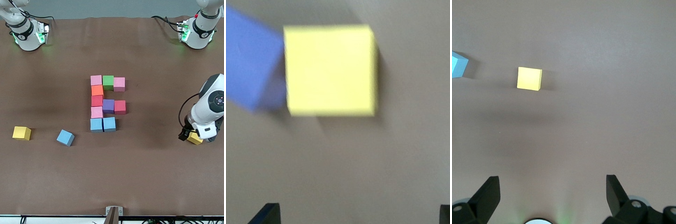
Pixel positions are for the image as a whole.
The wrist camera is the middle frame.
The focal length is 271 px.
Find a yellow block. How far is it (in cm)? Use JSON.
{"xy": [331, 70], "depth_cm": 19.6}
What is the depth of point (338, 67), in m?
0.195
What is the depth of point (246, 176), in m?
0.276
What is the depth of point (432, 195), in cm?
27.0
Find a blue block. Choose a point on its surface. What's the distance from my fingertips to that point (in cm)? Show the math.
Where the fingertips would meet: at (360, 219), depth ≈ 16.4 cm
Blue block: at (235, 55), depth ≈ 19.9 cm
Forward = object depth − fingertip depth = 19.9 − 16.4 = 3.5 cm
Right of the fingertips ≈ -9.4 cm
Down from the fingertips ≈ -10.8 cm
Total distance = √(forward² + right² + down²) = √(3.5² + (-9.4)² + (-10.8)²) = 14.7 cm
